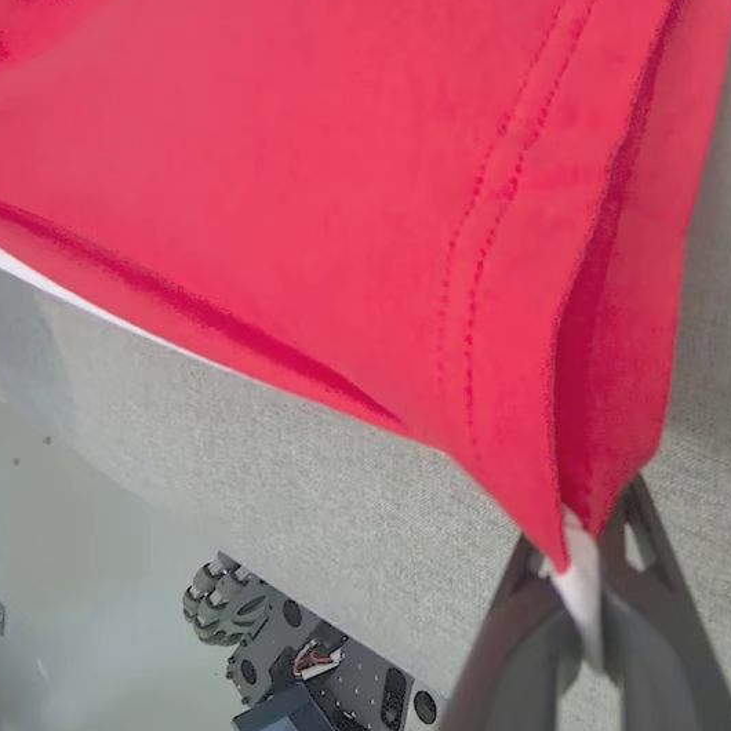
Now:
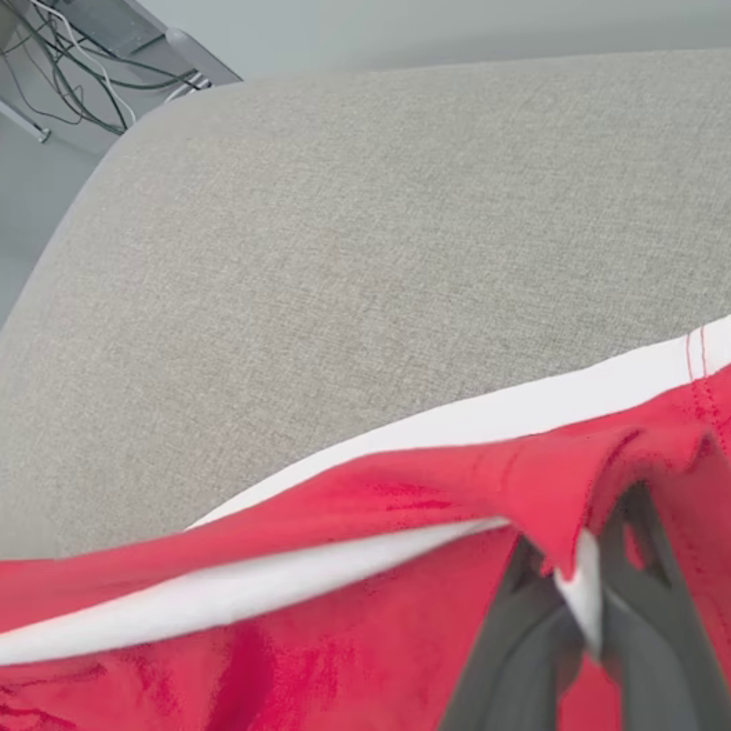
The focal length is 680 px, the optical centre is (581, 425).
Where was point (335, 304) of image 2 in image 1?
out of view
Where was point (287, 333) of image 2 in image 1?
out of view
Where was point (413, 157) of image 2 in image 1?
out of view
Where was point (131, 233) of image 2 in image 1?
out of view
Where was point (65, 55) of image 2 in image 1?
out of view
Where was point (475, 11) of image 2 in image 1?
out of view
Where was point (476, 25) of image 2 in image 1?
out of view
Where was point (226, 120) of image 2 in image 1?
out of view
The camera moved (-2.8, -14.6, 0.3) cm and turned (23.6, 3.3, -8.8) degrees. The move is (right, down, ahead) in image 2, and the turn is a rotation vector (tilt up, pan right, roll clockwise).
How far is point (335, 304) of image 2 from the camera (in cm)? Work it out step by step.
In image 1: out of view, so can't triangulate
Depth ≈ 30.4 cm
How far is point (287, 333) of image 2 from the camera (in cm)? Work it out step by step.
In image 1: out of view, so can't triangulate
Depth ≈ 31.2 cm
